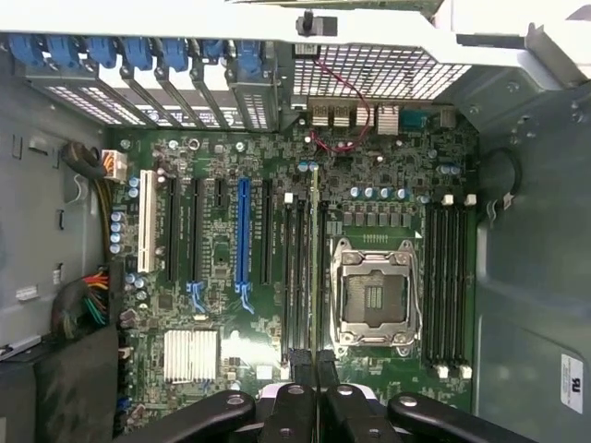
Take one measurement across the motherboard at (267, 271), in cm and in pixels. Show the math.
Physical size ~ 30.4 cm
Opposite edges: (125, 280), (474, 259)
Apparent size = sqrt((474 - 125)**2 + (280 - 259)**2) = 350 px
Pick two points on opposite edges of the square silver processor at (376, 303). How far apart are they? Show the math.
Physical size ~ 8.2 cm
Opposite edges: (376, 251), (376, 345)
Apparent size = 345 - 251 = 94 px
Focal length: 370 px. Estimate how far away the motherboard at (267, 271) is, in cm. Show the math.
Depth = focal length * physical size / apparent size = 370 * 30.4 / 350 = 32.1 cm
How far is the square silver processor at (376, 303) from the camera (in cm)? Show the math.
Depth = focal length * physical size / apparent size = 370 * 8.2 / 94 = 32.3 cm
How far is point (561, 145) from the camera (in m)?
0.222
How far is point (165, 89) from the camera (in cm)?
22.8
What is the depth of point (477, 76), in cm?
22.7
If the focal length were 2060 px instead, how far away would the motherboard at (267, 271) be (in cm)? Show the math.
Depth = focal length * physical size / apparent size = 2060 * 30.4 / 350 = 178.9 cm
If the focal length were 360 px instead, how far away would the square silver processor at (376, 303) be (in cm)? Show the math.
Depth = focal length * physical size / apparent size = 360 * 8.2 / 94 = 31.4 cm
